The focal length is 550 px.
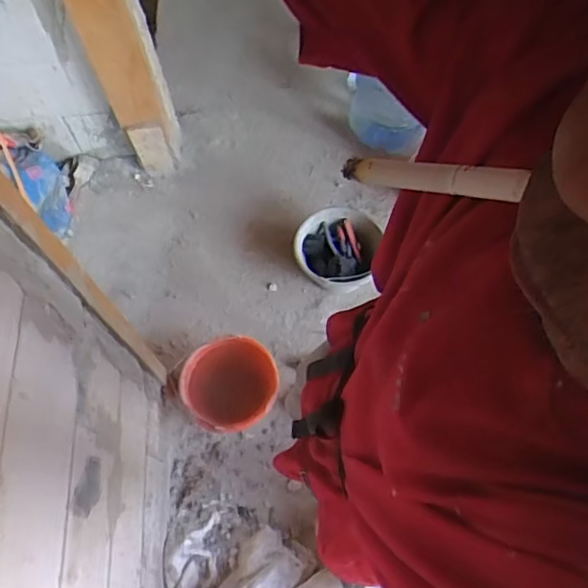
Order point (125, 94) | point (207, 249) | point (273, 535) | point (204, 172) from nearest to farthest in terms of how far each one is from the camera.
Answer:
point (273, 535) < point (125, 94) < point (207, 249) < point (204, 172)

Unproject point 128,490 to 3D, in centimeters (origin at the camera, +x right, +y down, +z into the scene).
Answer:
(-34.5, 40.9, 115.1)

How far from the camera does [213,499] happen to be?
4.797 ft

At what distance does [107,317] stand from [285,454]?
1.678ft

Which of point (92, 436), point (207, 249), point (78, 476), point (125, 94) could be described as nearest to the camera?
point (78, 476)

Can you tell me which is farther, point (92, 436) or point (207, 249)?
point (207, 249)

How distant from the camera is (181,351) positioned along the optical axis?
1.64 metres

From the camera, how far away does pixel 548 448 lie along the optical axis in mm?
208

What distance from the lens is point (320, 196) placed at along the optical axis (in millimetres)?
1977

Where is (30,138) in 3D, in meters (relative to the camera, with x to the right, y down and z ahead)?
(-0.868, -0.511, 1.818)

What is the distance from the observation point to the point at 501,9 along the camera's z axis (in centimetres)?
22.1

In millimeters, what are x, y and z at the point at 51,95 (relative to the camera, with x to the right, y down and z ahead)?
(-747, -611, 1700)

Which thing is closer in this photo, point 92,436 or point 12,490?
point 12,490

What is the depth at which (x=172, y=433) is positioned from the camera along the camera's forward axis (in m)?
1.56

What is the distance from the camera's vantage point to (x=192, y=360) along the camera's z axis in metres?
1.42

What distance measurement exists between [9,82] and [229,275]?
86.4cm

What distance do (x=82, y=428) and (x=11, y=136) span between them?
1265 mm

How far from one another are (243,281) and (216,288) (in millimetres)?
88

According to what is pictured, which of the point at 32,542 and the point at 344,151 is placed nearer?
the point at 32,542

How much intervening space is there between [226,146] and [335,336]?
1415 mm

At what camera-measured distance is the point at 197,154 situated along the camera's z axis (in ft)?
6.43

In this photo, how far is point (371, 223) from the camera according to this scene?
1.71 meters

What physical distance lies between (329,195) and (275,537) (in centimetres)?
113.8
